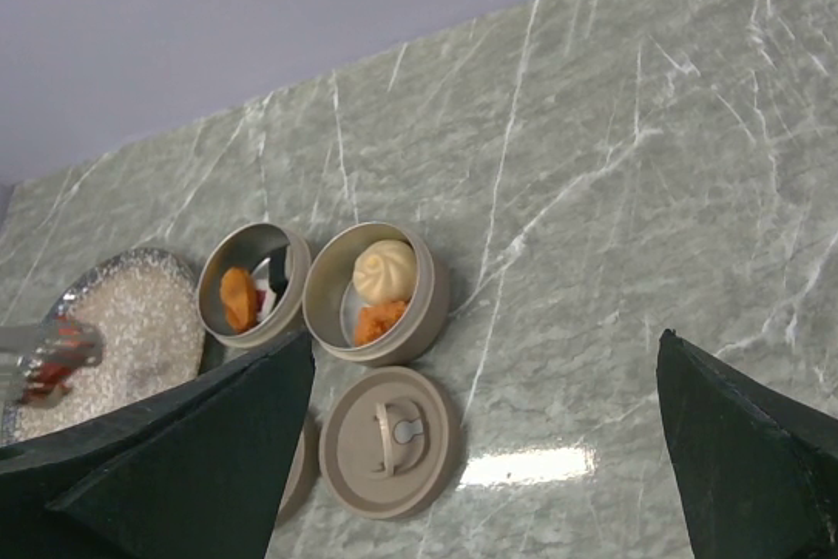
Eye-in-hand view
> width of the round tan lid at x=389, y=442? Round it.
around 12cm
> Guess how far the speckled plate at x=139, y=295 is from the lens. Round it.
around 64cm
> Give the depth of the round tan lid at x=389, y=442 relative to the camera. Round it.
around 44cm
